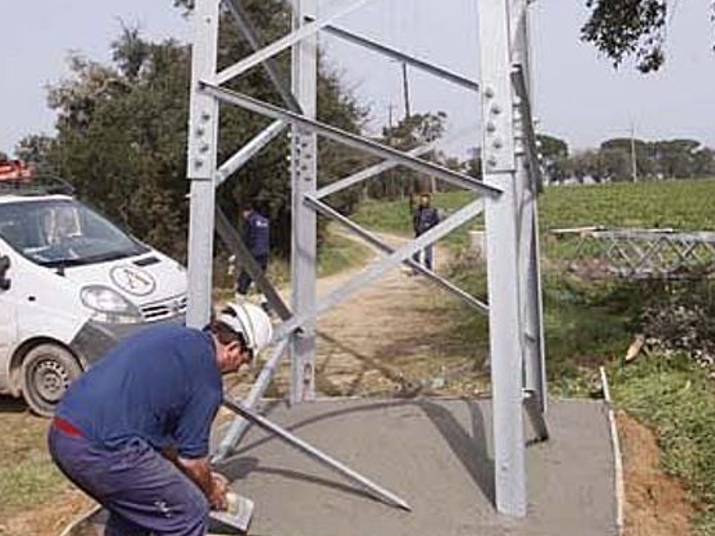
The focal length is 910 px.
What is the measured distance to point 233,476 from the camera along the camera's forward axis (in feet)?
18.0

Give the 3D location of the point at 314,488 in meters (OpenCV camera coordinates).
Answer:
(-0.24, 1.26, 5.21)

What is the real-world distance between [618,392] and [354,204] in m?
16.7

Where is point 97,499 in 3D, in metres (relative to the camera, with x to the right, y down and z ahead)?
(-1.13, 1.01, 4.08)

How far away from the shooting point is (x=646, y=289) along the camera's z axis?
14.0 m

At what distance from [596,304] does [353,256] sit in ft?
37.1

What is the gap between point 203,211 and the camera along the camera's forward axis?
16.5 ft

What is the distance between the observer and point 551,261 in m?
19.4

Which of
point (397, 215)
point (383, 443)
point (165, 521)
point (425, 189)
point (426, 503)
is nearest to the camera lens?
point (165, 521)

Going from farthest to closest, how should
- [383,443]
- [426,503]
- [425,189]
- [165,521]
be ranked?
[425,189]
[383,443]
[426,503]
[165,521]

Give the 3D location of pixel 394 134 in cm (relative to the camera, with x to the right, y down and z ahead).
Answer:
(100, -354, 2420)

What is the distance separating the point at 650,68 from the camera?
36.7ft

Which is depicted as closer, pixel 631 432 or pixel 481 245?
pixel 631 432

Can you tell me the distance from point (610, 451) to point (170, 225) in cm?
1495

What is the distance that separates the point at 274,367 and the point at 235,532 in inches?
63.1

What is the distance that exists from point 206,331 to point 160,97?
16.5 meters

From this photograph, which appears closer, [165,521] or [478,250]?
[165,521]

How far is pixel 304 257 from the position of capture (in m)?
6.82

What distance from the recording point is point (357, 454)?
5689 millimetres

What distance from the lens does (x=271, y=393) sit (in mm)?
9074

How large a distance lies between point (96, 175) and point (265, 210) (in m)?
3.53

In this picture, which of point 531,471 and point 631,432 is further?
point 631,432

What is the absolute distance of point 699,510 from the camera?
198 inches
